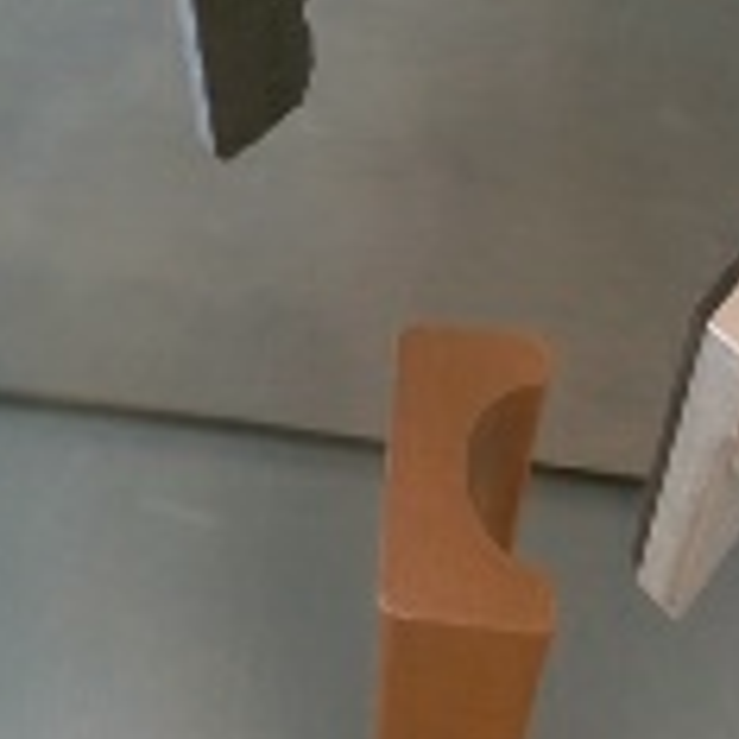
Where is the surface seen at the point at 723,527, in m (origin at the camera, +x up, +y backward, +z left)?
(-0.016, -0.129, -0.047)

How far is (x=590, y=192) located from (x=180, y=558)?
0.167m

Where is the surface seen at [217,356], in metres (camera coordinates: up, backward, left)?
(0.003, -0.351, 0.053)

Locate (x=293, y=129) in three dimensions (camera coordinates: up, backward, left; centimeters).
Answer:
(6.0, -34.1, 2.5)

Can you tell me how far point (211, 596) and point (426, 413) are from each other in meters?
0.172

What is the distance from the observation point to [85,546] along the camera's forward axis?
33.4 centimetres

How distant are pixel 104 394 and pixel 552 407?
0.522 ft

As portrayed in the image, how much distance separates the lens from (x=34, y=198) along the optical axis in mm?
349

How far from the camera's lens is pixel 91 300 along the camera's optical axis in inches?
13.83

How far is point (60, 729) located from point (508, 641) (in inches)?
7.66

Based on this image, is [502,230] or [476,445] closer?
[476,445]

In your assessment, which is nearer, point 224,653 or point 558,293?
point 224,653

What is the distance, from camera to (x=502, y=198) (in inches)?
13.35

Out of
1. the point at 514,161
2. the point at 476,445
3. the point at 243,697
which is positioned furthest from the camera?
the point at 514,161

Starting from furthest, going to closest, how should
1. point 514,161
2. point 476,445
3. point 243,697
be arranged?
point 514,161 → point 243,697 → point 476,445

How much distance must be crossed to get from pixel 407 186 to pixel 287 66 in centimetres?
18.4

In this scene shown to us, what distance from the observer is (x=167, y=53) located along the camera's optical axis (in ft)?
1.119

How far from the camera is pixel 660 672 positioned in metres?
0.317

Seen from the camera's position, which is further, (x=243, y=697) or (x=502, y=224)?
(x=502, y=224)

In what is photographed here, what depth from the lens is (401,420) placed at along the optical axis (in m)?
0.174

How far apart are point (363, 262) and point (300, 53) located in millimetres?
185

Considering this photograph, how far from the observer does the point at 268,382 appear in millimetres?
351

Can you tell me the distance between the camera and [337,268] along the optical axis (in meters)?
0.345
